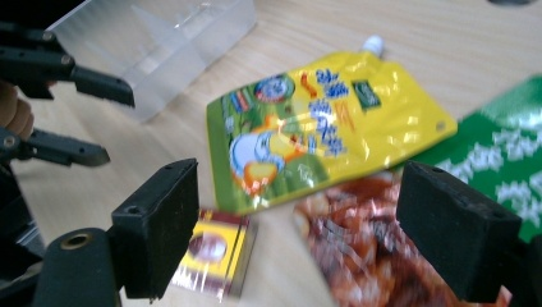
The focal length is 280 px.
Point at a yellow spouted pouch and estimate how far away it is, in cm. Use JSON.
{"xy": [320, 120], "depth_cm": 24.9}
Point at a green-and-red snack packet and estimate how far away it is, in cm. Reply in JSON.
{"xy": [364, 250], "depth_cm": 19.2}
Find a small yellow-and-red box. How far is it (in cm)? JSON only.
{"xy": [214, 252], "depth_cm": 20.6}
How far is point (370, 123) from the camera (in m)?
0.24
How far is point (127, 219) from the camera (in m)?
0.06
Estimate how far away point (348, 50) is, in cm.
31.1
